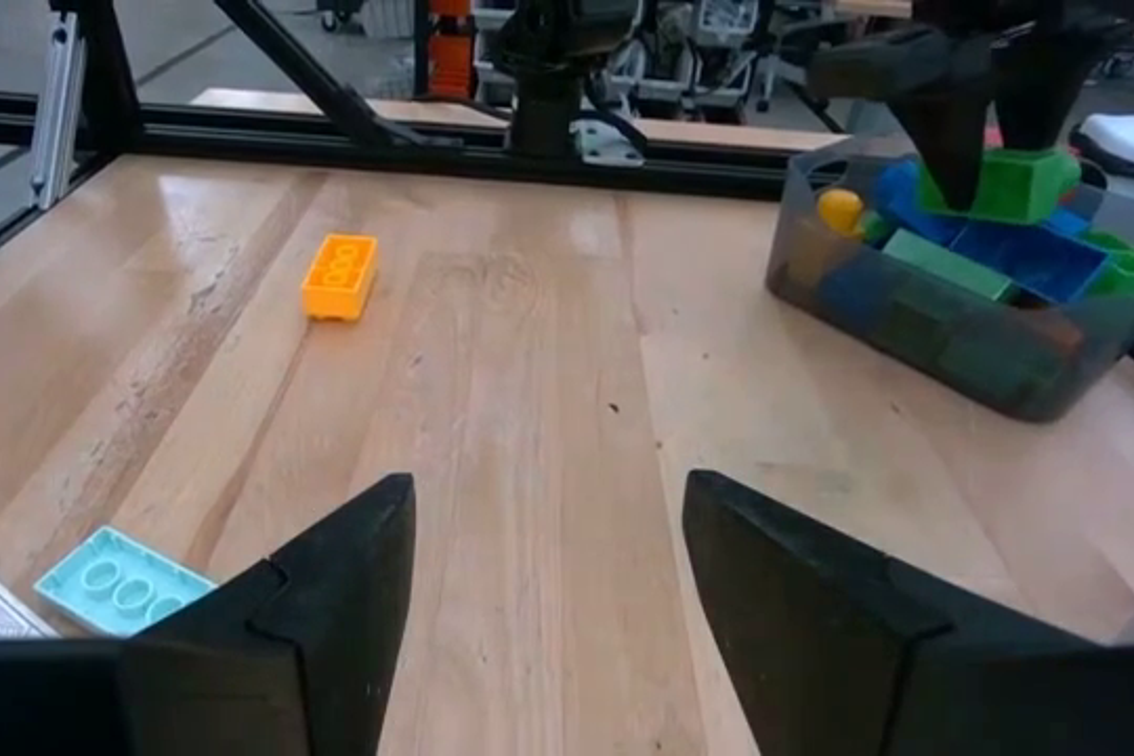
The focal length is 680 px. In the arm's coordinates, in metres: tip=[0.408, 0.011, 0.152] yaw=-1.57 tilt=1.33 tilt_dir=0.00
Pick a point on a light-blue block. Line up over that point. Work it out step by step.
Light-blue block: at (116, 586)
Where the gripper would land: below the picture
Gap right in the picture: about -0.138 m
Gap up in the picture: about 0.079 m
Picture right, in the arm's axes = (cos(yaw), sin(yaw)) = (cos(-1.57), sin(-1.57)) = (0.001, -1.000)
Picture up, in the arm's axes = (-sin(yaw), cos(yaw)) = (1.000, 0.001)
Move = gap right * picture right + gap up * picture up = -0.138 * (0.001, -1.000) + 0.079 * (1.000, 0.001) = (0.079, 0.138) m
Target = tip + move = (0.408, 0.011) + (0.079, 0.138) = (0.487, 0.149) m
Distance to move = sqrt(0.079^2 + 0.138^2) = 0.159 m
Lined up before the move (within 0.02 m)? 0.159 >= 0.02, so no
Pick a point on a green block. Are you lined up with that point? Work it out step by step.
Green block: at (1027, 179)
Where the gripper would land: below the picture
Gap right in the picture: about 0.259 m
Gap up in the picture: about 0.254 m
Picture right, in the arm's axes = (cos(yaw), sin(yaw)) = (cos(-1.57), sin(-1.57)) = (0.001, -1.000)
Picture up, in the arm's axes = (-sin(yaw), cos(yaw)) = (1.000, 0.001)
Move = gap right * picture right + gap up * picture up = 0.259 * (0.001, -1.000) + 0.254 * (1.000, 0.001) = (0.254, -0.259) m
Target = tip + move = (0.408, 0.011) + (0.254, -0.259) = (0.662, -0.248) m
Distance to move = sqrt(0.254^2 + (-0.259)^2) = 0.363 m
Lined up (within 0.02 m)? 0.363 >= 0.02, so no
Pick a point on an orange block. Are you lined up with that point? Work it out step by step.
Orange block: at (337, 286)
Where the gripper would land: below the picture
Gap right in the picture: about -0.092 m
Gap up in the picture: about 0.275 m
Picture right, in the arm's axes = (cos(yaw), sin(yaw)) = (cos(-1.57), sin(-1.57)) = (0.001, -1.000)
Picture up, in the arm's axes = (-sin(yaw), cos(yaw)) = (1.000, 0.001)
Move = gap right * picture right + gap up * picture up = -0.092 * (0.001, -1.000) + 0.275 * (1.000, 0.001) = (0.275, 0.092) m
Target = tip + move = (0.408, 0.011) + (0.275, 0.092) = (0.683, 0.103) m
Distance to move = sqrt(0.275^2 + 0.092^2) = 0.290 m
Lined up (within 0.02 m)? 0.290 >= 0.02, so no
